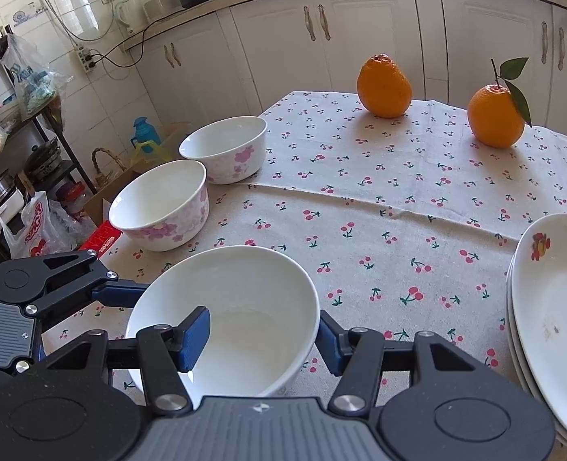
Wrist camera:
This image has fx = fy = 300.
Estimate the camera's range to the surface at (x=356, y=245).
25.1 cm

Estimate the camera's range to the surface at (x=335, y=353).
10.0 cm

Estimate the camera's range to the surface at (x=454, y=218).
24.8 cm

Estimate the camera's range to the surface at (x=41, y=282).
13.6 cm

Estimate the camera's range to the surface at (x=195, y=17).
109.0 cm

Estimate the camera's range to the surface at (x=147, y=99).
168.5 cm

